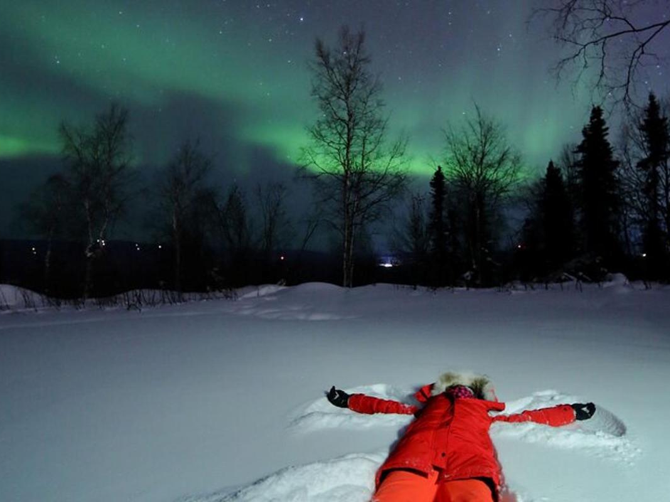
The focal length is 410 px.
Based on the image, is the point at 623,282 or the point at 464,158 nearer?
the point at 623,282

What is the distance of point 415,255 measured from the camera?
35398 millimetres

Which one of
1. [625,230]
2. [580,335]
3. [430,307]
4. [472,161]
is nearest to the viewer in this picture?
[580,335]

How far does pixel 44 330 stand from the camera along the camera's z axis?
6115 millimetres

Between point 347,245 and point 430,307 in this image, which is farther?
point 347,245

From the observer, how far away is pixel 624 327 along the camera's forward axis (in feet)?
17.4

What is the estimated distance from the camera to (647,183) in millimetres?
23336

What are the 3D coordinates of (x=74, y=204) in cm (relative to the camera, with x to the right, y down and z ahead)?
(-1180, -212, 1852)

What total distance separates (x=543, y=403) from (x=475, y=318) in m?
3.52

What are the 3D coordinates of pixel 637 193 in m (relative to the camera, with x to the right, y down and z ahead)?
(17.82, -3.39, 23.91)

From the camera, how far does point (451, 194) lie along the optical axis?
22.7m

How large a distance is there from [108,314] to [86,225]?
42.8 feet

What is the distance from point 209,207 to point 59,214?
10.6m

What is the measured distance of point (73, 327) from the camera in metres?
6.37

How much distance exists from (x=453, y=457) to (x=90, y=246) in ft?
65.2

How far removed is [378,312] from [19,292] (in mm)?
11953

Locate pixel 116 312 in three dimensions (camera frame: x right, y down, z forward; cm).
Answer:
(-431, 121, 807)

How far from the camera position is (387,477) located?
2065 millimetres

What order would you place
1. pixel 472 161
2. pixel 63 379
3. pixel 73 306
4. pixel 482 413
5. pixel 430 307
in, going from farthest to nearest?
pixel 472 161
pixel 73 306
pixel 430 307
pixel 63 379
pixel 482 413

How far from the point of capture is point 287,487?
199 centimetres

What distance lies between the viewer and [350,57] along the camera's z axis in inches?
525

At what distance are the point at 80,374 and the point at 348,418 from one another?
9.05ft

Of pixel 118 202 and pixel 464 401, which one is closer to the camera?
pixel 464 401
